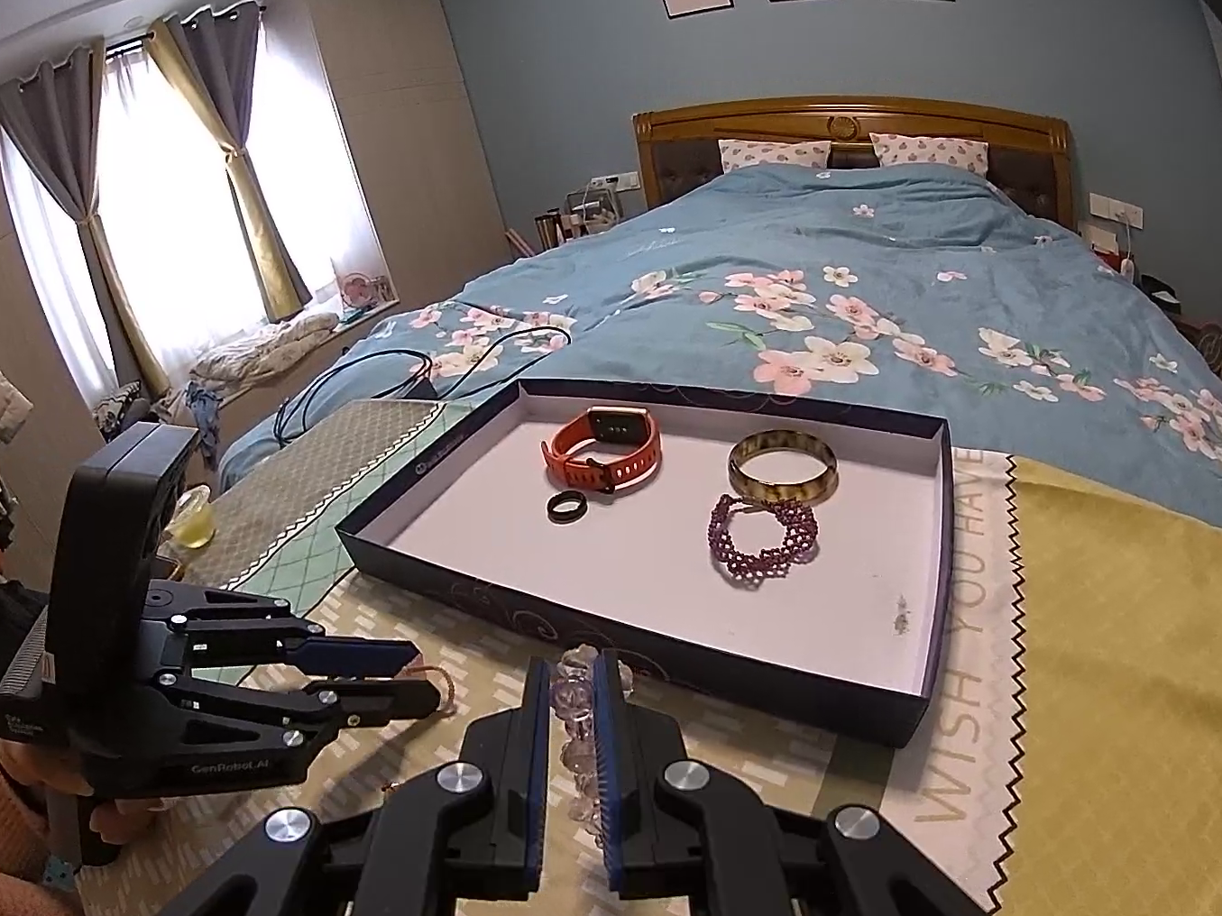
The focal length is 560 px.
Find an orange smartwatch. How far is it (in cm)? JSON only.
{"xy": [596, 426], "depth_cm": 35.4}
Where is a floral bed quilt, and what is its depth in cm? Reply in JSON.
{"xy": [886, 288], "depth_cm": 73.1}
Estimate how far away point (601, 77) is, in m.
1.87
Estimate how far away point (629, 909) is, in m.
0.14
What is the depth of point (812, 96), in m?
1.46
